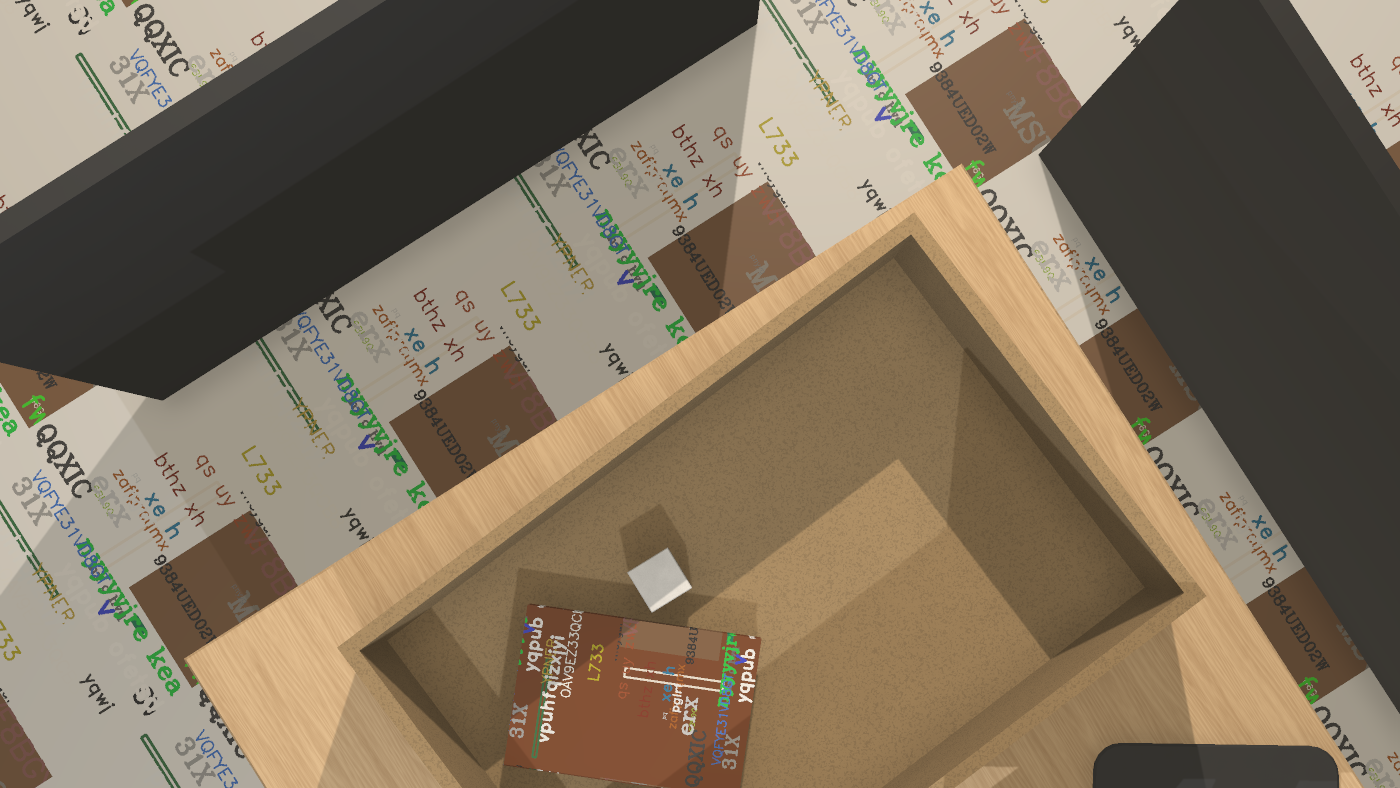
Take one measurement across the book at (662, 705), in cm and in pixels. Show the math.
True size ≈ 20.9 cm
Endpoints: (516, 684), (749, 718)
Size in pixels = √((749 - 516)² + (718 - 684)²) = 235 px
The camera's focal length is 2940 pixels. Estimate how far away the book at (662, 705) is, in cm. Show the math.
Depth = focal length × true size / size in pixels = 2940 × 20.9 / 235 = 261.5 cm
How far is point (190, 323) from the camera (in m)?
3.17
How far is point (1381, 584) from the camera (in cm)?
319.6
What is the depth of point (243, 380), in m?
3.57
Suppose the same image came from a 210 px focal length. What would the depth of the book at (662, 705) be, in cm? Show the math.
Depth = focal length × true size / size in pixels = 210 × 20.9 / 235 = 18.7 cm
